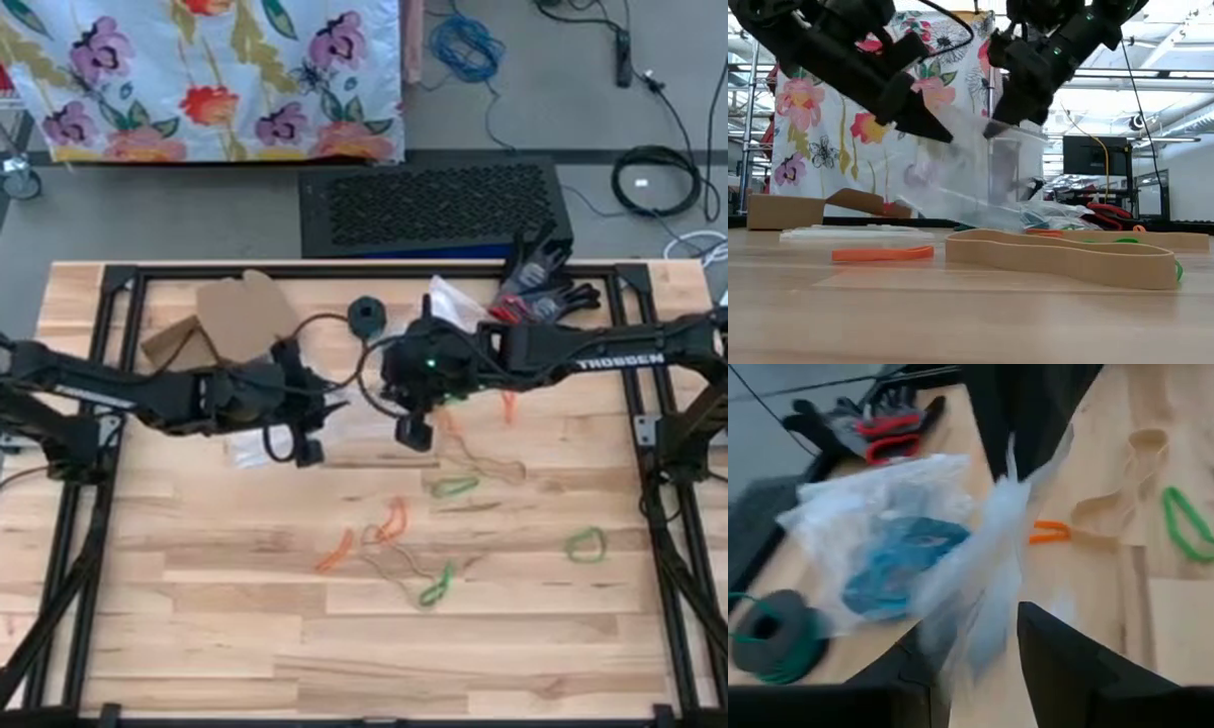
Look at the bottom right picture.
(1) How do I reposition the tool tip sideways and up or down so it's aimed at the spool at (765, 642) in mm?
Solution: 154 mm left, then 89 mm down
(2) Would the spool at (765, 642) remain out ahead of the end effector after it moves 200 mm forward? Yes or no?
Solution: no
